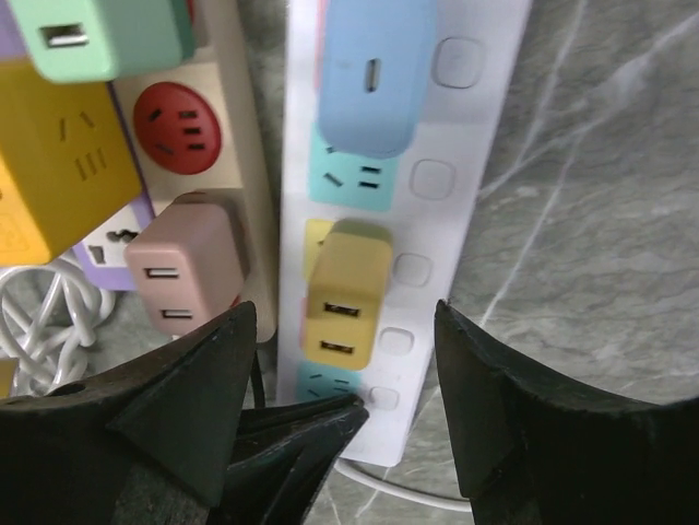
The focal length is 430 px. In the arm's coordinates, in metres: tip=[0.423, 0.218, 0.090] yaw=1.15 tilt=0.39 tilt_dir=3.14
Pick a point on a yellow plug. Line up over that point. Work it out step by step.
Yellow plug: at (346, 291)
Spot straight below the gripper: (342, 313)
Error right in the picture ≈ 0.001 m
Error up in the picture ≈ 0.009 m
Picture right, in the arm's axes = (cos(yaw), sin(yaw)) = (cos(1.15), sin(1.15)) = (0.408, 0.913)
Picture up, in the arm's axes = (-sin(yaw), cos(yaw)) = (-0.913, 0.408)
Move = error right × picture right + error up × picture up = 0.001 × (0.408, 0.913) + 0.009 × (-0.913, 0.408) = (-0.008, 0.005) m
Target = tip + move = (0.423, 0.218) + (-0.008, 0.005) = (0.415, 0.223) m
Distance to move = √((-0.008)² + 0.005²) = 0.009 m
Lined up to begin with (within 0.02 m)? 0.009 < 0.02, so yes
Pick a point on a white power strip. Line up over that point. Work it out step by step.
White power strip: at (465, 141)
Spot straight below the gripper: (342, 313)
Error right in the picture ≈ 0.038 m
Error up in the picture ≈ 0.050 m
Picture right, in the arm's axes = (cos(yaw), sin(yaw)) = (cos(1.15), sin(1.15)) = (0.408, 0.913)
Picture up, in the arm's axes = (-sin(yaw), cos(yaw)) = (-0.913, 0.408)
Move = error right × picture right + error up × picture up = 0.038 × (0.408, 0.913) + 0.050 × (-0.913, 0.408) = (-0.030, 0.055) m
Target = tip + move = (0.423, 0.218) + (-0.030, 0.055) = (0.393, 0.273) m
Distance to move = √((-0.030)² + 0.055²) = 0.063 m
Lined up to begin with (within 0.02 m)? 0.063 ≥ 0.02, so no
